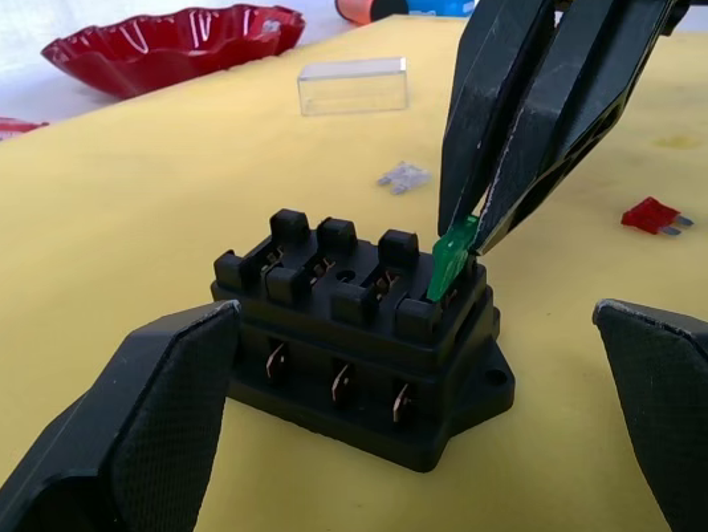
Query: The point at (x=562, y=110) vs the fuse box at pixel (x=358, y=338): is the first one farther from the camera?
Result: No
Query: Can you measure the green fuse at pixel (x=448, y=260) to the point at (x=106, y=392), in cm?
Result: 7.2 centimeters
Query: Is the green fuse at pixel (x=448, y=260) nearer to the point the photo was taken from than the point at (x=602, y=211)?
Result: Yes
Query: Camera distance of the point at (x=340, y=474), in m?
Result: 0.115 meters
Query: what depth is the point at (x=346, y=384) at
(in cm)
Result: 12.4 centimeters
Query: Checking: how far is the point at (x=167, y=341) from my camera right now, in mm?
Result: 74 millimeters
